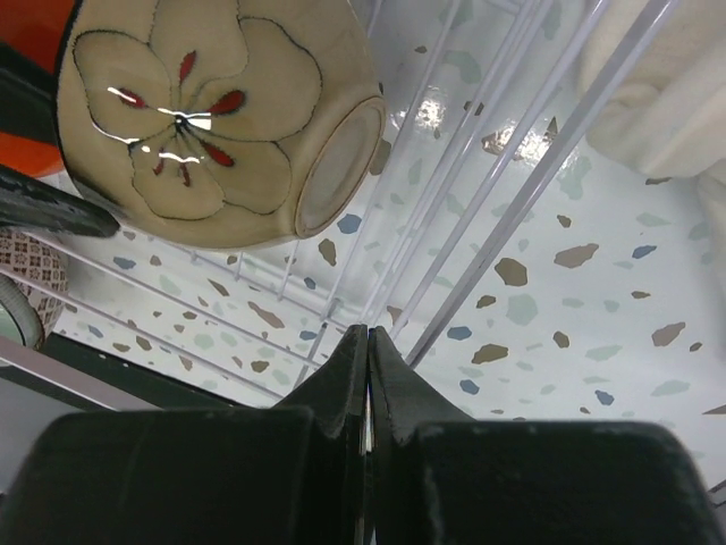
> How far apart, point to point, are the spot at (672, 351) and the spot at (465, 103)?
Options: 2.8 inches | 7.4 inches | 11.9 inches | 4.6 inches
7.4 inches
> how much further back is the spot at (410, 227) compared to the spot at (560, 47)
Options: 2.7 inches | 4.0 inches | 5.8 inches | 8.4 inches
2.7 inches
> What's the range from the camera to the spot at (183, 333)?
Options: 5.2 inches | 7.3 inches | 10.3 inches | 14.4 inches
14.4 inches
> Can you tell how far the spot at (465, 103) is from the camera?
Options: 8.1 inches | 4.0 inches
8.1 inches
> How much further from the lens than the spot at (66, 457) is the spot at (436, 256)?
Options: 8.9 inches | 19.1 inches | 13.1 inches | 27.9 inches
8.9 inches
